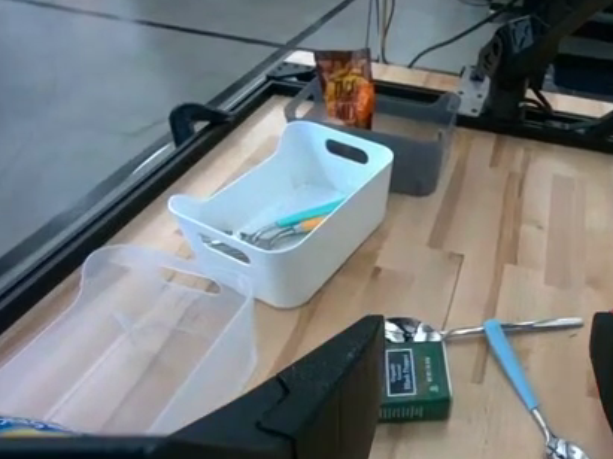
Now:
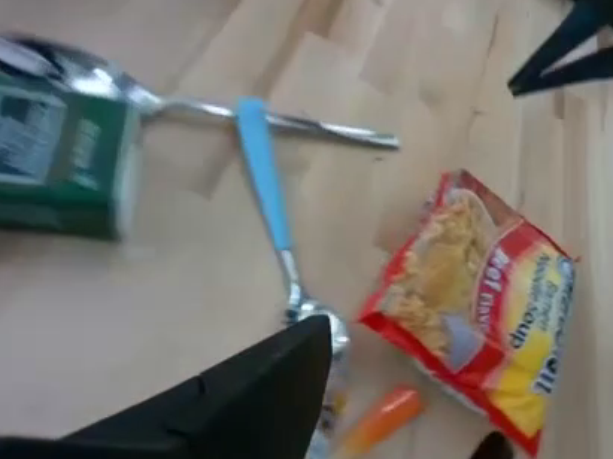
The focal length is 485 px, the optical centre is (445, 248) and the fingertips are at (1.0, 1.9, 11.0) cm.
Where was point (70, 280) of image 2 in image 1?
[431, 445]
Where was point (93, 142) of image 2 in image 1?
[429, 366]
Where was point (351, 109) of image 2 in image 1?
[545, 307]
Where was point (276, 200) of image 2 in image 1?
[520, 378]
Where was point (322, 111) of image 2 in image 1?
[529, 313]
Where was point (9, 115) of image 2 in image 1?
[394, 362]
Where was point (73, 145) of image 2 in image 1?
[424, 371]
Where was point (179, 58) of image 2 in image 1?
[445, 305]
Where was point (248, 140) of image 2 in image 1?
[495, 345]
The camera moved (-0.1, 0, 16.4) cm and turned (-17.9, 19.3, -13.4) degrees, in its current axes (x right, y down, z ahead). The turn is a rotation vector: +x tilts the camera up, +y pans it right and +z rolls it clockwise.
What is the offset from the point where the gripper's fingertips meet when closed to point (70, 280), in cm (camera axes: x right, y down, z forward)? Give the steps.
Same point in image 1: (431, 445)
Lens distortion: small
With the camera's turn undone = (431, 445) rotated by (17.9, -19.3, 13.4) degrees = (237, 264)
Shift in x = 237 - 70 = 167 px
Pixels from centre = 237 - 445 = -208 px
Depth = (focal length · move right - pixels from centre · move ahead) / shift = (485 · (-0.1) - (-208) · 16.4) / 167 = (-48.5 - (-3411.2)) / 167 = 3362.7 / 167 = 20.1 cm
Right of the camera ≈ -15.8 cm
Down from the camera ≈ 1.4 cm
From the fingertips = (right, down, depth) - fingertips = (-15.8, 1.4, 20.1) - (1.0, 1.9, 11.0) = (-16.8, -0.5, 9.1) cm
If I closed now, would that point be between the fingertips? no
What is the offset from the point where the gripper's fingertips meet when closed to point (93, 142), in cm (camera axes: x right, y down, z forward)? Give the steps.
Same point in image 1: (429, 366)
Lens distortion: small
With the camera's turn undone = (429, 366) rotated by (17.9, -19.3, 13.4) degrees = (249, 188)
Shift in x = 249 - 93 = 156 px
Pixels from centre = 249 - 445 = -196 px
Depth = (focal length · move right - pixels from centre · move ahead) / shift = (485 · (-0.1) - (-196) · 16.4) / 156 = (-48.5 - (-3214.4)) / 156 = 3165.9 / 156 = 20.3 cm
Right of the camera ≈ -15.0 cm
Down from the camera ≈ -4.5 cm
From the fingertips = (right, down, depth) - fingertips = (-15.0, -4.5, 20.3) - (1.0, 1.9, 11.0) = (-16.0, -6.4, 9.3) cm
If I closed now, would that point be between the fingertips? no
